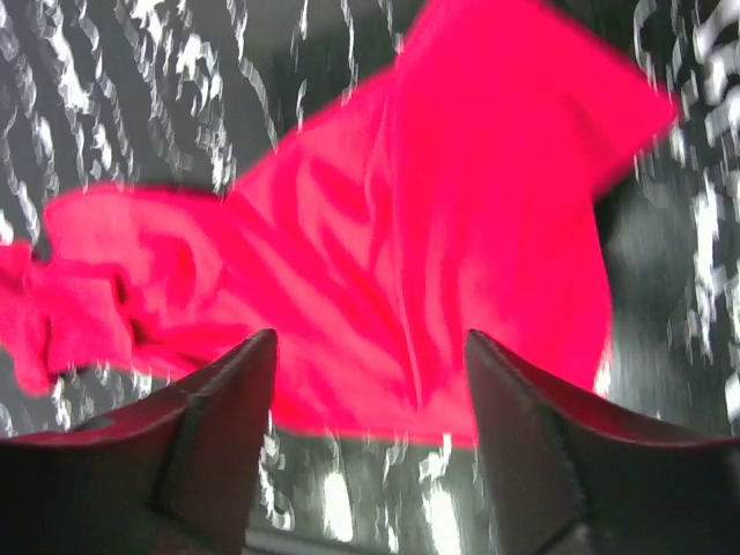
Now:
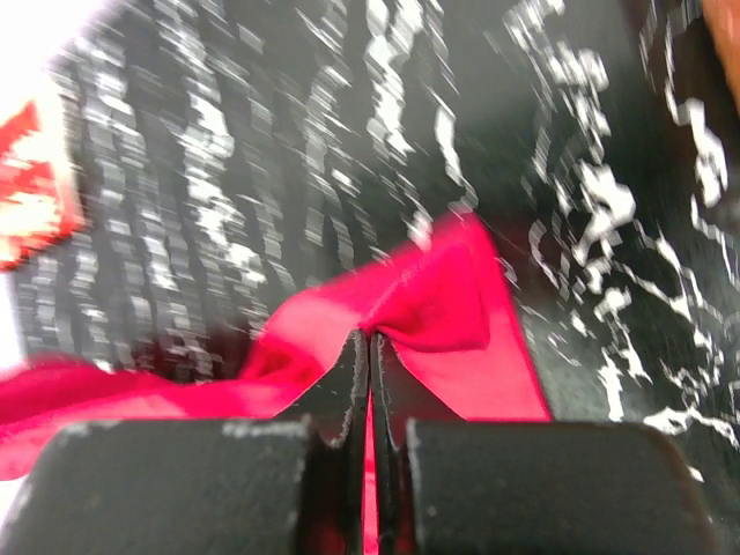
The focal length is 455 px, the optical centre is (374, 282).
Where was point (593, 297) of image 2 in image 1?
[708, 113]
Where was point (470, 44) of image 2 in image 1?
out of view
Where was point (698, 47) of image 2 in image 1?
out of view
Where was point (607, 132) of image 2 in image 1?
out of view
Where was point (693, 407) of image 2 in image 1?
out of view
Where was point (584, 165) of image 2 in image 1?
out of view
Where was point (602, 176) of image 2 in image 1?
out of view
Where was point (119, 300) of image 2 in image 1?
[8, 129]
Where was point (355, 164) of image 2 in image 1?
out of view
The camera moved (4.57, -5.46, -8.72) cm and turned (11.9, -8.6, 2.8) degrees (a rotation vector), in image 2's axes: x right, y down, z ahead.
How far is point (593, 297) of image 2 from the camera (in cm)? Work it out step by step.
Match in image 1: (708, 113)
Lens distortion: small
With the camera's turn undone = (708, 113) rotated by (-11.9, 8.6, -2.8) degrees = (793, 181)
Parallax in x = 793 − 593 = 200 px
Pixels from centre = 793 − 374 = 419 px
Depth = (focal length × move right − pixels from centre × move ahead) ÷ parallax = (455 × 4.57 − 419 × (-8.72)) ÷ 200 = (2079.35 − (-3653.68)) ÷ 200 = 5733.03 ÷ 200 = 28.7 cm
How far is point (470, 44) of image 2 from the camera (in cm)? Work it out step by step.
Match in image 1: out of view, so can't triangulate
Depth ≈ 30.9 cm
